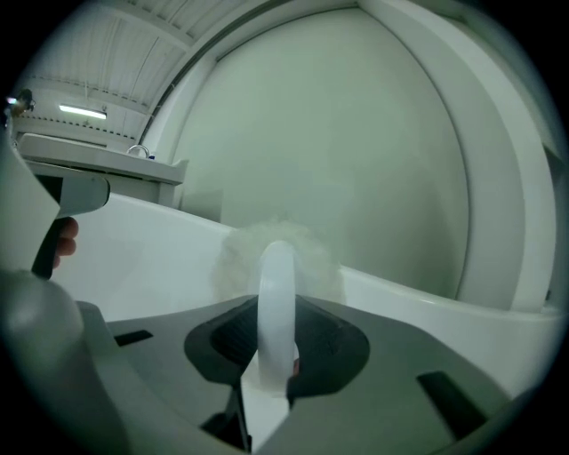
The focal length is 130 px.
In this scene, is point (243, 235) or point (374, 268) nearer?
point (243, 235)

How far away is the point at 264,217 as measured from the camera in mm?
419

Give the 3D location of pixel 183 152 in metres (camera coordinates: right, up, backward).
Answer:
(-0.682, 0.526, -0.716)

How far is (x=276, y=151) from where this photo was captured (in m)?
0.409

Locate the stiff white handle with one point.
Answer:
(277,277)

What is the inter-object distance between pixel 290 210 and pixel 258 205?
0.374 feet

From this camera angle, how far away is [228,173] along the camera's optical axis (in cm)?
49.2

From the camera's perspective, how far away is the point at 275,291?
96 millimetres

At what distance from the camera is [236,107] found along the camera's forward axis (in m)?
0.510

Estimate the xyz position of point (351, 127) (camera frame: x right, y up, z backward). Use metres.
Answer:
(0.199, 0.301, -0.315)

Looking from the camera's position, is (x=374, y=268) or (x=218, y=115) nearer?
(x=374, y=268)

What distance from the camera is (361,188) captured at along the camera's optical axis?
0.310 meters

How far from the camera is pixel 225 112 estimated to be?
54.5 centimetres

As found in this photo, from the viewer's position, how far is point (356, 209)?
0.315 m

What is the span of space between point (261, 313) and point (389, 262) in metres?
0.337

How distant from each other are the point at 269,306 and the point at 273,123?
1.821 feet

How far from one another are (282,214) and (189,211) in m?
0.530

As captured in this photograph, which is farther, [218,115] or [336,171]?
[218,115]
